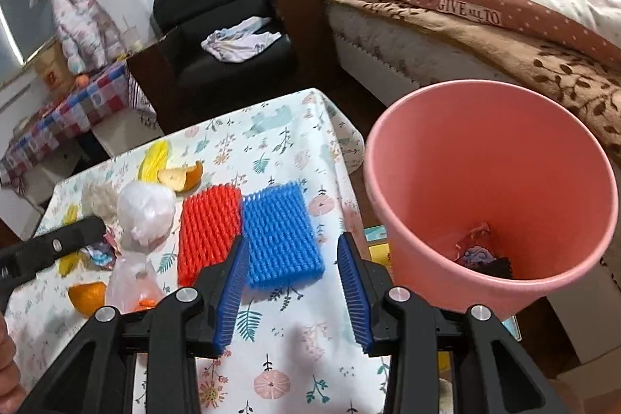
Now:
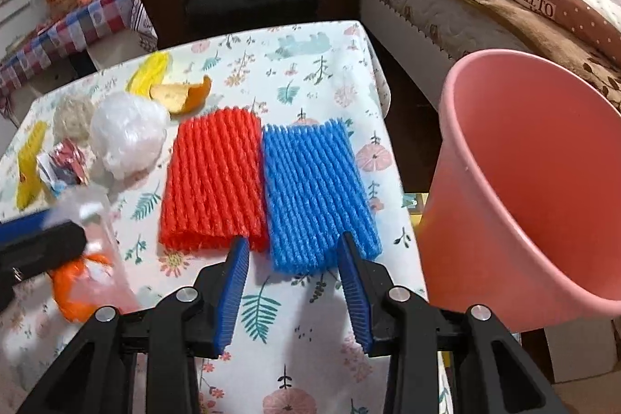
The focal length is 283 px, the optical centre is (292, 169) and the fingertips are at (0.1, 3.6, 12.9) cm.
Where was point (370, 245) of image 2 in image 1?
[318, 264]
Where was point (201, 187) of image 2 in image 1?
[201, 244]
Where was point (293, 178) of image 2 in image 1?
[262, 228]
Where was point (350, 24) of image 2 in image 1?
[307, 93]
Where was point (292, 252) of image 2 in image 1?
[263, 273]
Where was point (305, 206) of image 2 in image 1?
[271, 244]
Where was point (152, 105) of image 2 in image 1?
[161, 187]
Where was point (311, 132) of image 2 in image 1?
[276, 192]
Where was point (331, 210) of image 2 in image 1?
[288, 246]
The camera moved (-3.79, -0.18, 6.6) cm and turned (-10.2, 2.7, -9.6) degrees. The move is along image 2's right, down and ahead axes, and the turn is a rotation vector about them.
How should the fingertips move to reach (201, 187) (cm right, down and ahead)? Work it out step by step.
Match in image 1: (201, 244)
Lens distortion: too large to triangulate
Depth: about 15.1 cm
Right of the camera: about -5.1 cm
Down from the camera: about 1.0 cm
From the fingertips = (right, down, depth) - fingertips = (-5.1, 1.0, 15.1) - (0.1, 3.6, 12.9) = (-5.2, -2.6, 2.2) cm
Between the fingers? no
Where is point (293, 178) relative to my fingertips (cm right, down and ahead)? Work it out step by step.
Match in image 1: (262, 228)
Lens distortion: small
Without the rotation = (262, 228) rotated by (10.2, -2.7, 9.6) degrees = (244, 170)
Disparity in x = 244 - 293 = -49 px
Pixels from centre = 244 - 292 = -48 px
Depth = (focal length * move right - pixels from centre * move ahead) / disparity = (283 * (-3.79) - (-48) * 6.6) / (-49) = (-1072.57 - (-316.8)) / (-49) = -755.77 / (-49) = 15.4 cm
Right of the camera = (x - centre x) * depth / focal length = (293 - 292) * 15.4 / 283 = 0.1 cm
Down from the camera = (y - centre y) * depth / focal length = (178 - 169) * 15.4 / 283 = 0.5 cm
From the fingertips = (right, down, depth) - fingertips = (0.1, 0.5, 15.4) - (0.1, 3.6, 12.9) = (0.0, -3.1, 2.5) cm
Between the fingers? no
